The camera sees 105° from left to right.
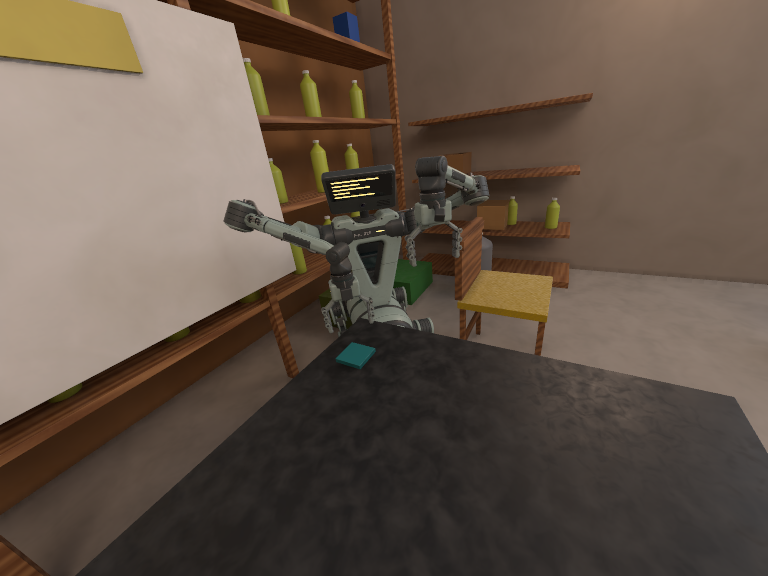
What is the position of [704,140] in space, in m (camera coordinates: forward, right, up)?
(2.168, 2.354, 1.084)

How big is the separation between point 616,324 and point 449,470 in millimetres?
2162

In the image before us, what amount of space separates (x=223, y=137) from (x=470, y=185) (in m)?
1.106

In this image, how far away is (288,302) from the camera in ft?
8.688

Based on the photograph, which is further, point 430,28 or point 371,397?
point 430,28

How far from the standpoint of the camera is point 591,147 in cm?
249.6

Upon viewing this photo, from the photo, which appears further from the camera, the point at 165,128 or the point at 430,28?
the point at 430,28

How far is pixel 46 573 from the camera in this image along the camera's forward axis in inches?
41.19

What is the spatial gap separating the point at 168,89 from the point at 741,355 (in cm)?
313.2

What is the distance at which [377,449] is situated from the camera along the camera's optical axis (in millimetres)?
598

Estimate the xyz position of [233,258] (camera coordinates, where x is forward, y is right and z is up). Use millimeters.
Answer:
(1406, -717, 141)

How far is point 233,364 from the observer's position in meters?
2.149

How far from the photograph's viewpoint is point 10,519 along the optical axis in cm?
130.7

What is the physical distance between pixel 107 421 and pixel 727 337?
369.7cm

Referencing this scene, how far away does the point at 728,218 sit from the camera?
7.469 feet

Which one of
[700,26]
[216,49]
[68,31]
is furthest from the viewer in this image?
[700,26]

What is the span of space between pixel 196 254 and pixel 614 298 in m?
2.901

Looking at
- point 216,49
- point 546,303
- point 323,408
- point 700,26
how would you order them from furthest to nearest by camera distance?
point 700,26 → point 546,303 → point 216,49 → point 323,408

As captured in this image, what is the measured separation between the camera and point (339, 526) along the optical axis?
0.482 m

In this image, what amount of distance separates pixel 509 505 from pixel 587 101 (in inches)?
116.07

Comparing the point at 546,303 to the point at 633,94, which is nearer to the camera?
the point at 546,303

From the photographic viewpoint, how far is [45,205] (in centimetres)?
87.3

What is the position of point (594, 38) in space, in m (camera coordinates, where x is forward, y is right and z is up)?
(2.222, 1.585, 1.879)
